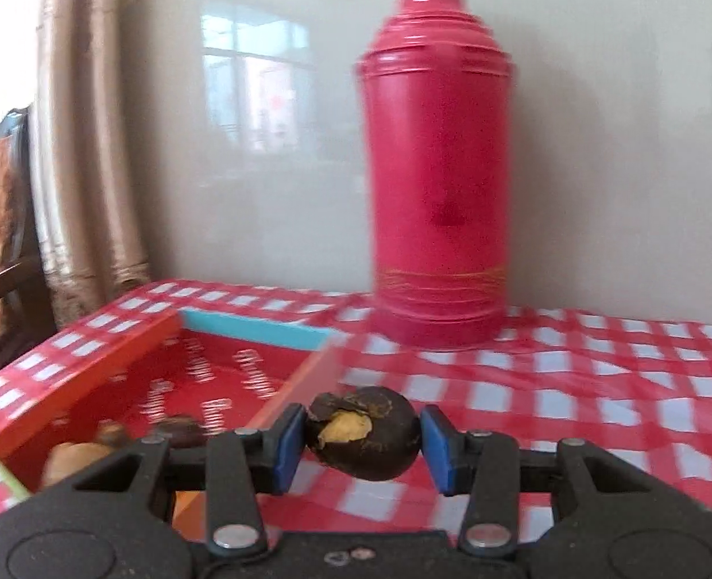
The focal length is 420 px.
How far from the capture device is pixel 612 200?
1.430 ft

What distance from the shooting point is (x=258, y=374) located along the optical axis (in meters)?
0.380

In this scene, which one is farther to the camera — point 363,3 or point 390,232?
point 363,3

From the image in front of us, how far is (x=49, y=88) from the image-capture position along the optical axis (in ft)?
1.707

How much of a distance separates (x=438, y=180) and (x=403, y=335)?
0.158m

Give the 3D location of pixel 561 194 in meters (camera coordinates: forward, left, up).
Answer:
(0.459, -0.244, 0.116)

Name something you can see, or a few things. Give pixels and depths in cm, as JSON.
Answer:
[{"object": "dark round fruit", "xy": [364, 433], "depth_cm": 12.1}, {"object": "box", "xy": [88, 383], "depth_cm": 29.0}, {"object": "red-and-white checked tablecloth", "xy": [633, 411], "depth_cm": 28.5}]

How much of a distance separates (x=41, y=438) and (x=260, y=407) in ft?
0.608

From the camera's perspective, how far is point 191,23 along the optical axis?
56.6cm

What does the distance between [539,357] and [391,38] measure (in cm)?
32.9

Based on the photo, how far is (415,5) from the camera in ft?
1.121

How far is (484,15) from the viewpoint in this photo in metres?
0.420

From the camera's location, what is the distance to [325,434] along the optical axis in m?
0.124

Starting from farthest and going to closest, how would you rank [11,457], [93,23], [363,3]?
[93,23]
[363,3]
[11,457]

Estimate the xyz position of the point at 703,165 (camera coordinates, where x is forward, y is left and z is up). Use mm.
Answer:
(371, -415, 156)

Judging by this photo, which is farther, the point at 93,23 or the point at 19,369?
the point at 93,23

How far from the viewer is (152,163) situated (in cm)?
68.4

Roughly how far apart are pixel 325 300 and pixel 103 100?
520 mm
